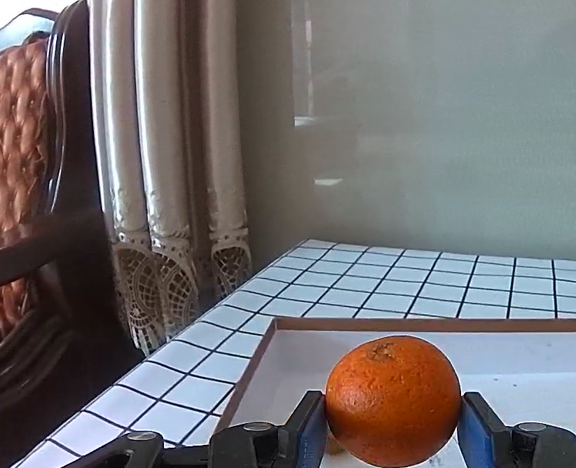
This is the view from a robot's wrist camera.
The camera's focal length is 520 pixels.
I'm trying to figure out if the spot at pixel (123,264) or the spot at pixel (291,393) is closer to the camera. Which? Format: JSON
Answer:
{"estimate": "spot at pixel (291,393)"}
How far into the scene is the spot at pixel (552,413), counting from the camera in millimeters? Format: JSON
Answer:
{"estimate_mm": 302}
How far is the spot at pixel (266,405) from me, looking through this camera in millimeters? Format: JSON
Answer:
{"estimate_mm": 339}
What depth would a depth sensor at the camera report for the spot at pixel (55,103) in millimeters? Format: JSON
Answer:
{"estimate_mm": 736}
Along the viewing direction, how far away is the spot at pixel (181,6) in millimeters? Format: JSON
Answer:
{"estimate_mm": 643}
